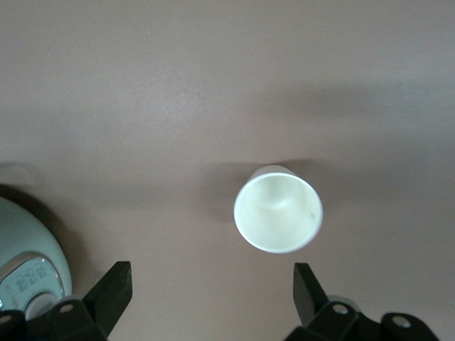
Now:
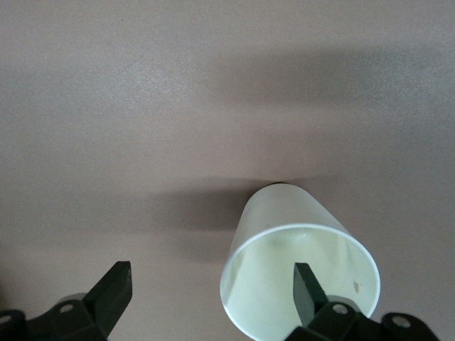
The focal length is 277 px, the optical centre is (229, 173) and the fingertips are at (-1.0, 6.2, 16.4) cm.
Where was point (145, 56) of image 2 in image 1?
[188, 88]
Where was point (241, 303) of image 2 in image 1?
[246, 225]
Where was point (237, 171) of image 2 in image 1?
[244, 157]
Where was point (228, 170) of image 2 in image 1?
[238, 157]
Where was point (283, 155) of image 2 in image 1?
[274, 146]
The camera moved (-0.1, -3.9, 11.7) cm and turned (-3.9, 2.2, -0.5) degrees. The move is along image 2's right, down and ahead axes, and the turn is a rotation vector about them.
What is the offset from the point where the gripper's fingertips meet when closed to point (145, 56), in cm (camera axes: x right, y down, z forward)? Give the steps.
Match in image 1: (188, 88)
Lens distortion: small
Corrected for the turn = (188, 88) rotated by (3.9, -2.2, 0.5) degrees = (177, 66)
Disparity in x = 177 - 145 = 32 px
Pixels from centre = 177 - 229 = -52 px
Depth = (focal length * move right - pixels from centre * move ahead) / disparity = (277 * (-0.1) - (-52) * 11.7) / 32 = (-27.7 - (-608.4)) / 32 = 580.7 / 32 = 18.1 cm
Right of the camera = (x - centre x) * depth / focal length = (145 - 229) * 18.1 / 277 = -5.5 cm
Down from the camera = (y - centre y) * depth / focal length = (56 - 173) * 18.1 / 277 = -7.6 cm
Offset = (right, down, depth) - fingertips = (-5.5, -7.6, 18.1) - (-1.0, 6.2, 16.4) = (-4.5, -13.8, 1.7) cm
Between the fingers? no
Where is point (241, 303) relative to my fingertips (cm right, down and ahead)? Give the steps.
Match in image 1: (246, 225)
Lens distortion: small
Corrected for the turn = (246, 225) rotated by (3.9, -2.2, 0.5) degrees = (235, 206)
Disparity in y = 206 - 303 = -97 px
Pixels from centre = 206 - 173 = 33 px
Depth = (focal length * move down - pixels from centre * move ahead) / disparity = (277 * (-3.9) - 33 * 11.7) / (-97) = (-1080.3 - 386.1) / (-97) = -1466.4 / (-97) = 15.1 cm
Right of the camera = (x - centre x) * depth / focal length = (241 - 229) * 15.1 / 277 = 0.7 cm
Down from the camera = (y - centre y) * depth / focal length = (303 - 173) * 15.1 / 277 = 7.1 cm
Offset = (right, down, depth) - fingertips = (0.7, 7.1, 15.1) - (-1.0, 6.2, 16.4) = (1.7, 0.9, -1.3) cm
Between the fingers? yes
